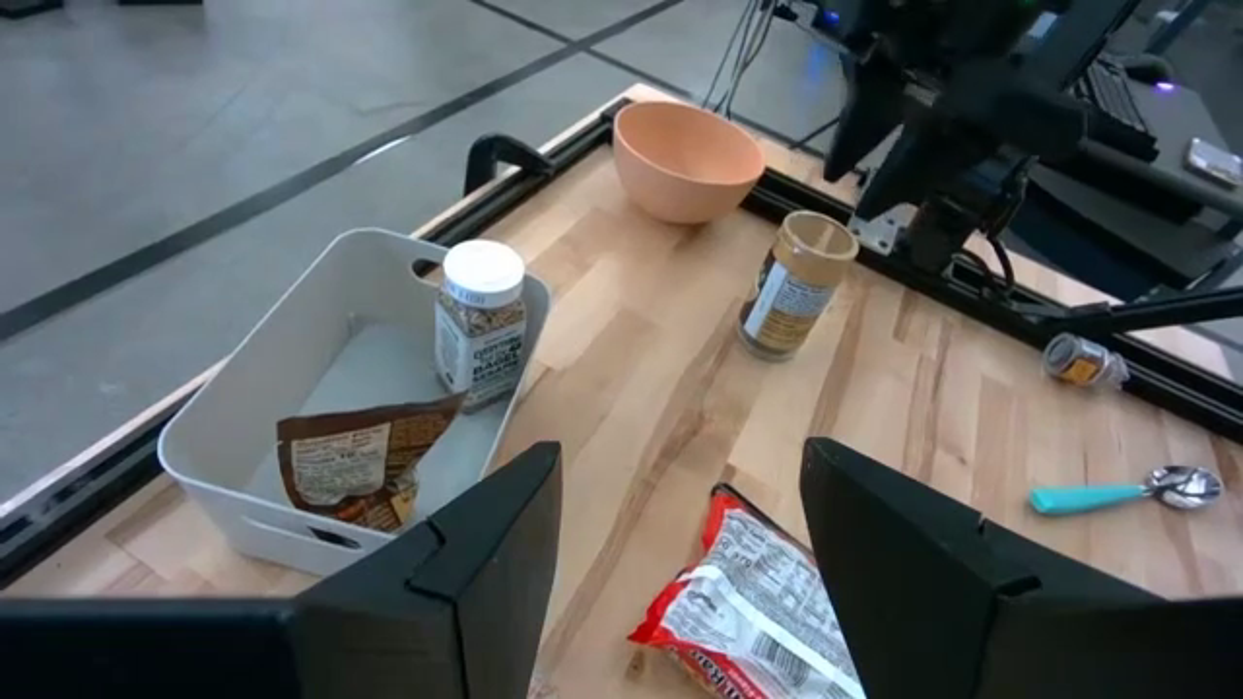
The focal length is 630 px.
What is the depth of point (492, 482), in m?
0.086
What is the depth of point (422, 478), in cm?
37.9
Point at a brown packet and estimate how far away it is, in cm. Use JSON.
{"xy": [346, 453], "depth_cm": 27.5}
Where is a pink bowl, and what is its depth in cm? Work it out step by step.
Location: (688, 156)
Edge pixels: (616, 162), (764, 162)
Size in pixels = 764 - 616 = 148 px
Actual size: about 14.4 cm
Depth = focal length * actual size / size in pixels = 630 * 14.4 / 148 = 61.3 cm
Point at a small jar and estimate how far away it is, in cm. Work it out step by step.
Location: (480, 311)
Edge pixels: (437, 326), (525, 326)
Size in pixels = 525 - 437 = 88 px
Actual size: about 5.1 cm
Depth = focal length * actual size / size in pixels = 630 * 5.1 / 88 = 36.5 cm
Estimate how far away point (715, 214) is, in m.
0.602
